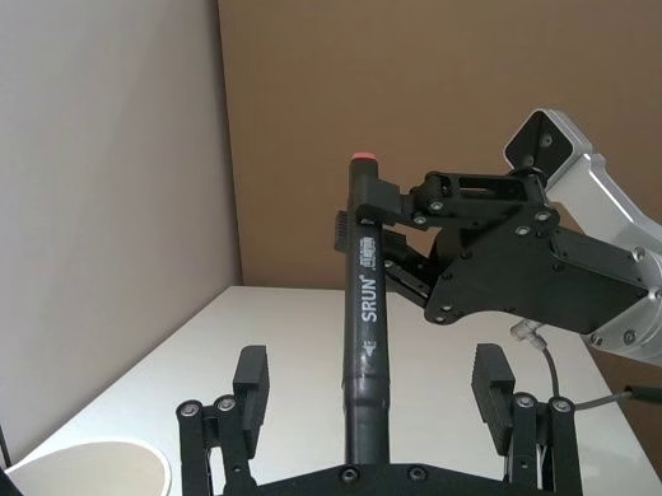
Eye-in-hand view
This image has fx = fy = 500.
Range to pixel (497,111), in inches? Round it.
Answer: 26 inches
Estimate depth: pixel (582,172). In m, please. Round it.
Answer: 0.30 meters
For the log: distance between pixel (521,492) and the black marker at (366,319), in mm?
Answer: 76 millimeters
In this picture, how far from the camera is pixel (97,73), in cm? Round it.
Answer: 51 centimeters
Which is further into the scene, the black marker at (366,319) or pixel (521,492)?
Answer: The black marker at (366,319)
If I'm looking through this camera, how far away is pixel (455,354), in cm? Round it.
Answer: 58 centimeters
